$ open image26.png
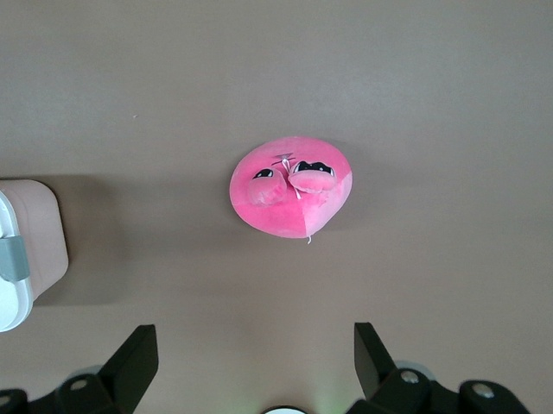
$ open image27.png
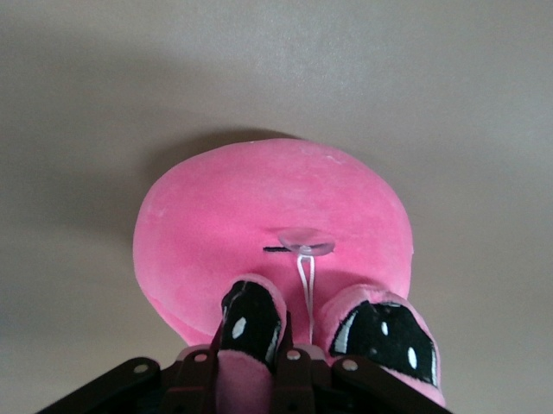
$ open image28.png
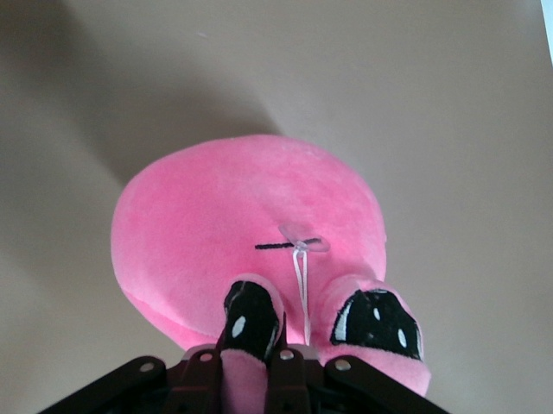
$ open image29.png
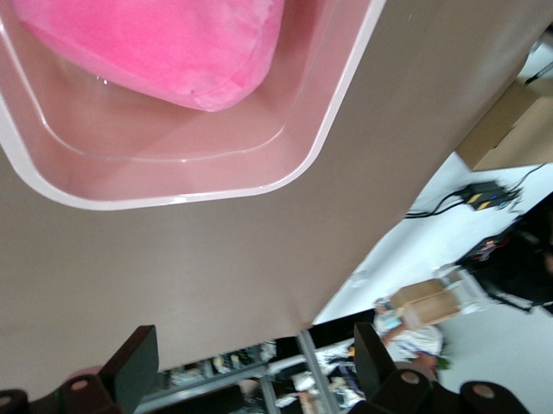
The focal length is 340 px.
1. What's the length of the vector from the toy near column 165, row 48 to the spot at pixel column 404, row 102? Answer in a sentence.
The 3D distance between the toy near column 165, row 48 and the spot at pixel column 404, row 102 comes to 37.2 centimeters.
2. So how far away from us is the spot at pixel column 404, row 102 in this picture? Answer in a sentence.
From the viewpoint of this photo, the spot at pixel column 404, row 102 is 50.8 centimeters away.
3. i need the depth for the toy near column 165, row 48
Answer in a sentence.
Measured from the camera, the toy near column 165, row 48 is 27.1 centimeters away.
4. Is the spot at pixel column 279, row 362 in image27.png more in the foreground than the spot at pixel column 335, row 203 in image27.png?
yes
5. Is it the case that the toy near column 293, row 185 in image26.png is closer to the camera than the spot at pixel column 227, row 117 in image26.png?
yes
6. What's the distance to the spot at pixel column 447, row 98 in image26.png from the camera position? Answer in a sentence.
From where the picture was taken, the spot at pixel column 447, row 98 in image26.png is about 54.6 centimeters away.
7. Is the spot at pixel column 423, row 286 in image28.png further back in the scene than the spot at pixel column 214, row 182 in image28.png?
yes
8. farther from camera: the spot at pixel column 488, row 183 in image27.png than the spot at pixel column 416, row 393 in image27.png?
yes
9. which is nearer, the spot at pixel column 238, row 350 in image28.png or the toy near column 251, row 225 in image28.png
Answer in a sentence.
Between the spot at pixel column 238, row 350 in image28.png and the toy near column 251, row 225 in image28.png, the one that comes first in depth is the spot at pixel column 238, row 350 in image28.png.
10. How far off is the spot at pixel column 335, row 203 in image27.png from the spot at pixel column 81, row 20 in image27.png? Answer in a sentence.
In the real scene, the spot at pixel column 81, row 20 in image27.png and the spot at pixel column 335, row 203 in image27.png are separated by 19.6 centimeters, point to point.
